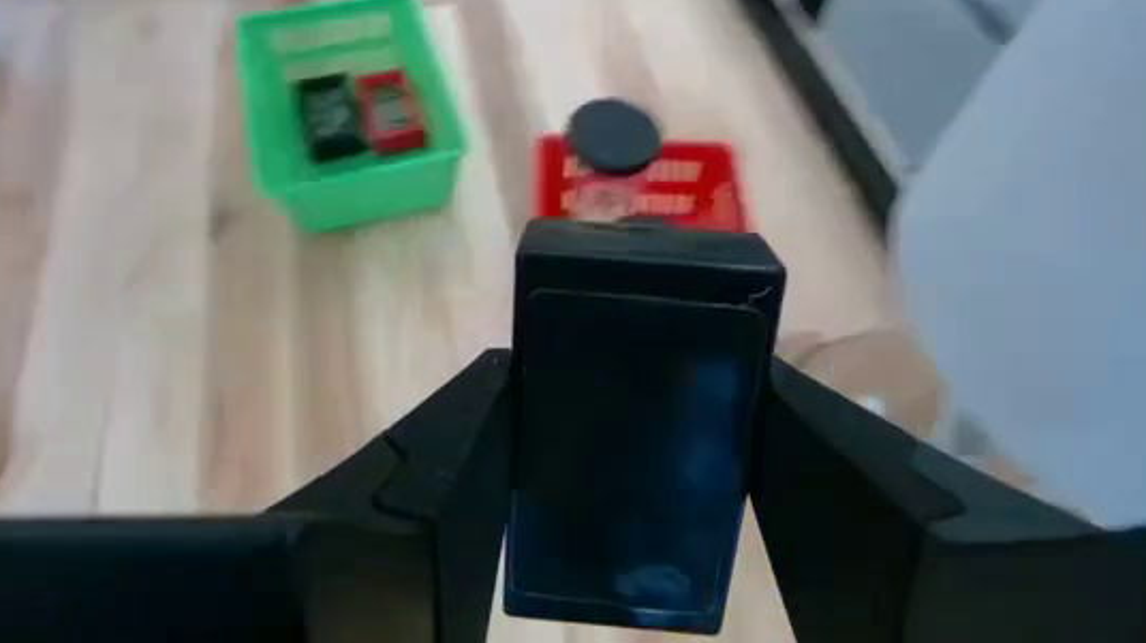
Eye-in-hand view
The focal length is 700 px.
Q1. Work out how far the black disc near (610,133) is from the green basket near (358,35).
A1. About 22.2 cm, straight-line.

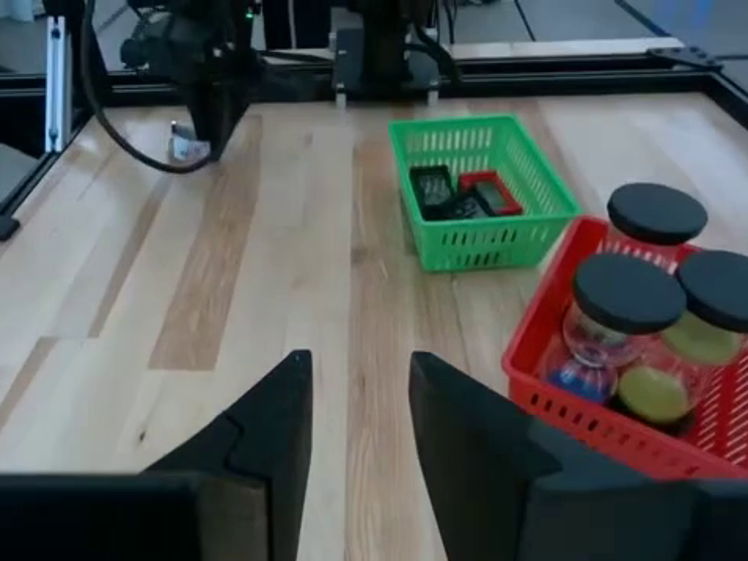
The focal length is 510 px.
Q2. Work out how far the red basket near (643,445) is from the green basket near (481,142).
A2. About 30.1 cm, straight-line.

